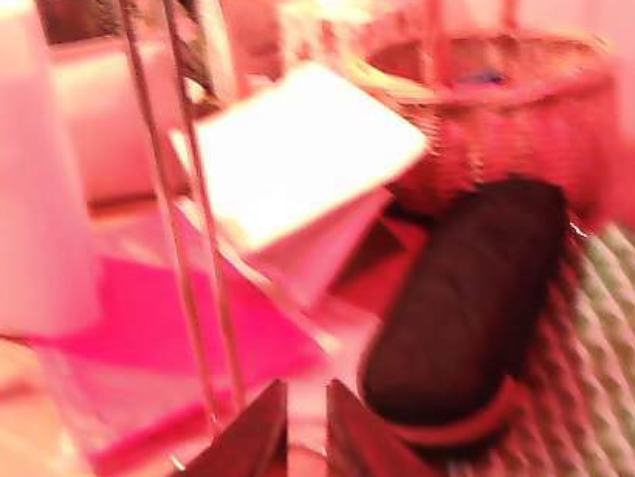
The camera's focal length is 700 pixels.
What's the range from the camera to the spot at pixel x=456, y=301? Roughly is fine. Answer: 39cm
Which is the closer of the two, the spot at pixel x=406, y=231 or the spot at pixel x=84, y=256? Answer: the spot at pixel x=84, y=256
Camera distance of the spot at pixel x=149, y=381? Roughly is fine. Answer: 43cm
